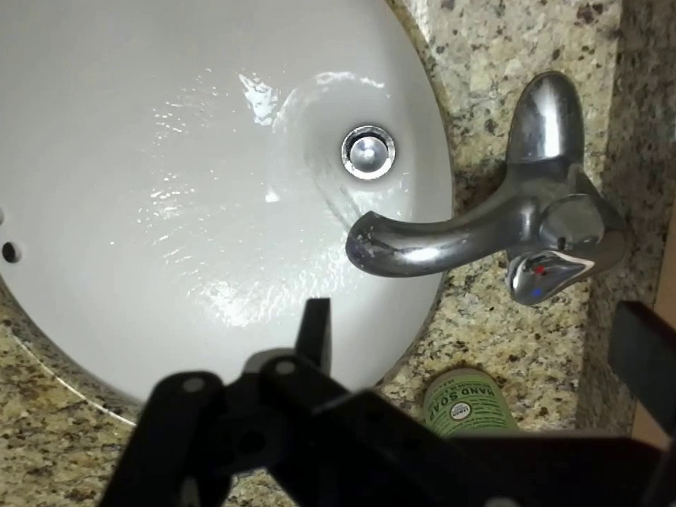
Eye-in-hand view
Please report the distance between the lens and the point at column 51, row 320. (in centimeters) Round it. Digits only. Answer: 44
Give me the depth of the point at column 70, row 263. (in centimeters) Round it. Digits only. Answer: 46
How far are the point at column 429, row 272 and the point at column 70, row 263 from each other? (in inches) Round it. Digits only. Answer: 13
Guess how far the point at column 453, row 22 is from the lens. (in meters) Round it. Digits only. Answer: 0.31
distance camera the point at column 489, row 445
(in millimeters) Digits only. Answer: 92
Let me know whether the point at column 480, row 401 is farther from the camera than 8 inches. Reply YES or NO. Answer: YES
